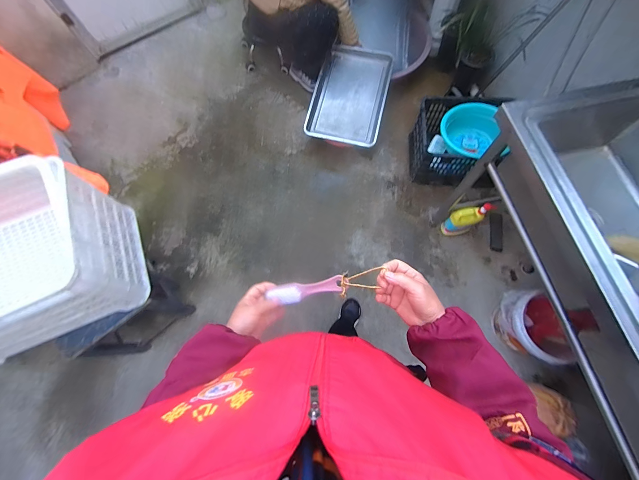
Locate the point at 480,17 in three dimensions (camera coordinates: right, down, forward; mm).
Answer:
(784, -1081, 1398)

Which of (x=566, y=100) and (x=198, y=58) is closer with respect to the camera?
(x=566, y=100)

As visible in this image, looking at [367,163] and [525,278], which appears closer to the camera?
[525,278]

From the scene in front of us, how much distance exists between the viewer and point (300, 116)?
5.610ft

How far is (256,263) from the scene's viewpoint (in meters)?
1.448

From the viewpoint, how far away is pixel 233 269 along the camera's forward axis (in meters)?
1.450

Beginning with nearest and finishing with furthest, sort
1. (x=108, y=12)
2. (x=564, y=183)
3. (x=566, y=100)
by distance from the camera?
1. (x=564, y=183)
2. (x=566, y=100)
3. (x=108, y=12)

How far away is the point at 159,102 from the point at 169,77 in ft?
0.544

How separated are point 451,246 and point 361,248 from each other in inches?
17.66

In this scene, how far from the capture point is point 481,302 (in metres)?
1.350

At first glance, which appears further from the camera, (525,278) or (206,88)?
(206,88)

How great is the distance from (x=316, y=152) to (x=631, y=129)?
124.4cm

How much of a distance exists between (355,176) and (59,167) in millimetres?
1215

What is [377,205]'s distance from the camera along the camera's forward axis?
1520 mm

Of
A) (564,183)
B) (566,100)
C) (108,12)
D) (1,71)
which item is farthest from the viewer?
(108,12)

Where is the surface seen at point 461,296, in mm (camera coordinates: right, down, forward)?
(672, 267, 1356)

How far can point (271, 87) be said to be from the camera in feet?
5.810

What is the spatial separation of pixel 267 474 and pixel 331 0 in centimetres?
175.8

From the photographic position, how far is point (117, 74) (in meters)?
1.742

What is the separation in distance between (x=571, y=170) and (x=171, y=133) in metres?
1.962

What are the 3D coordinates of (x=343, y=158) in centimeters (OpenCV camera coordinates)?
(13.7, -46.1, 161.7)

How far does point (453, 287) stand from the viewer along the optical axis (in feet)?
4.522

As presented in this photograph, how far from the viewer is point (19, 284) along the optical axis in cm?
94.8
